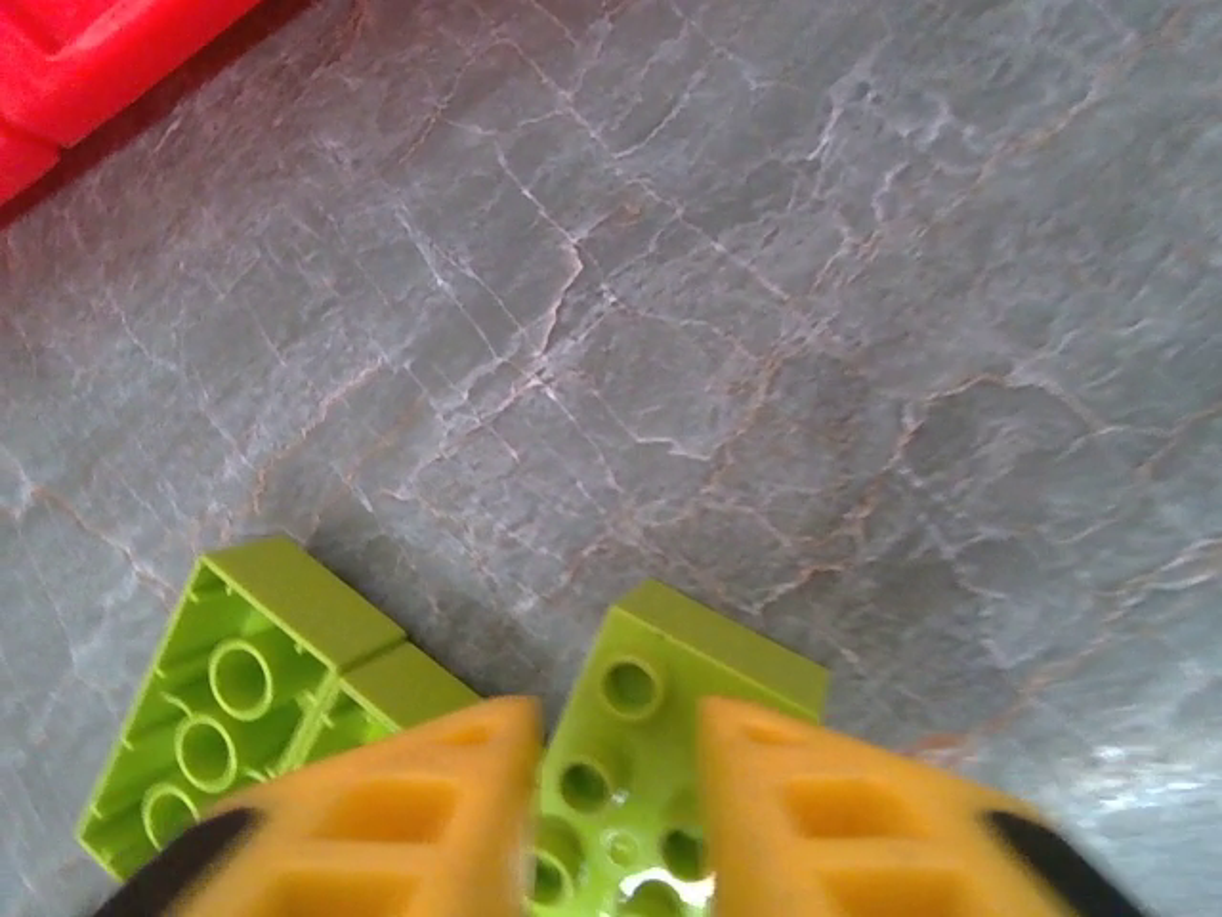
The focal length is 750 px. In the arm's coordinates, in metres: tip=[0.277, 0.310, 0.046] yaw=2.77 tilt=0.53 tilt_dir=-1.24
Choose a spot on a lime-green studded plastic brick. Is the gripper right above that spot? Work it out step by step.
Lime-green studded plastic brick: at (264, 635)
Going straight down, the gripper lands at: (642, 709)
Offset right in the picture ≈ -0.066 m
Offset up in the picture ≈ 0.003 m
Picture right, in the arm's axes = (cos(yaw), sin(yaw)) = (cos(2.77), sin(2.77)) = (-0.932, 0.363)
Picture up, in the arm's axes = (-sin(yaw), cos(yaw)) = (-0.363, -0.932)
Move = offset right × picture right + offset up × picture up = -0.066 × (-0.932, 0.363) + 0.003 × (-0.363, -0.932) = (0.060, -0.027) m
New position = tip + move = (0.277, 0.310) + (0.060, -0.027) = (0.337, 0.283) m
Distance to move = √(0.060² + (-0.027)²) = 0.066 m
Lined up (within 0.02 m)? 0.066 ≥ 0.02, so no
